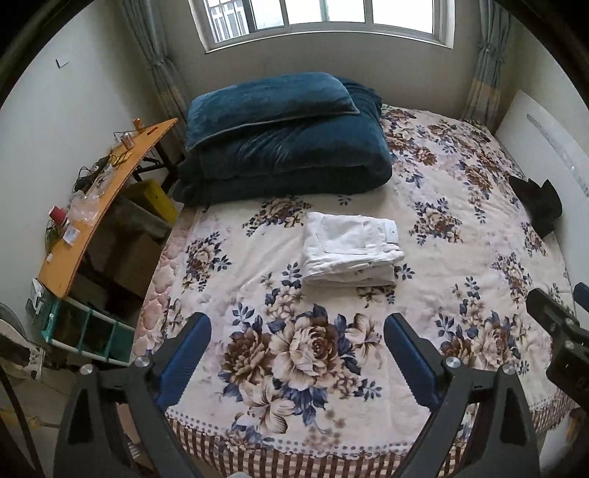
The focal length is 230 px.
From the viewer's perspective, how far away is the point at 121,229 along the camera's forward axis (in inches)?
44.03

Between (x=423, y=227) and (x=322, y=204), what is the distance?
0.356 meters

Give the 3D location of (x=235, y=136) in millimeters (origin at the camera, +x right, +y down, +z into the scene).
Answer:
(-217, -412, 727)

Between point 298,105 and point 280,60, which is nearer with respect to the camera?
point 298,105

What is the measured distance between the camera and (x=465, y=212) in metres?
0.679

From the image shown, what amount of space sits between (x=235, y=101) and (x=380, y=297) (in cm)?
86.7

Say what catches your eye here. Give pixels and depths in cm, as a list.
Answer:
- folded teal quilt [287, 162]: 71.8 cm
- orange side table [103, 206]: 71.5 cm
- dark teal pillow [269, 103]: 71.6 cm
- bed [460, 206]: 69.4 cm
- white pants [350, 252]: 59.6 cm

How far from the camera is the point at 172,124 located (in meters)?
1.021

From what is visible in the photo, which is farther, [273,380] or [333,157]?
[333,157]

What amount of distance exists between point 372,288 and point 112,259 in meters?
1.495

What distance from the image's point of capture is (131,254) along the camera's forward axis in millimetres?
1125

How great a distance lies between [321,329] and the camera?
0.553m

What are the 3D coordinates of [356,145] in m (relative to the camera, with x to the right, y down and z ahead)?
(0.198, -0.340, 0.664)

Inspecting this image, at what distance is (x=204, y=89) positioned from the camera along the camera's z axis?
1.344 m

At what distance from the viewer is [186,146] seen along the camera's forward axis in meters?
0.729

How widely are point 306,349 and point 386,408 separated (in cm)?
25.9

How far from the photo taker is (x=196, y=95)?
1382 millimetres

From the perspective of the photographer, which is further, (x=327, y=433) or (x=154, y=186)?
(x=154, y=186)
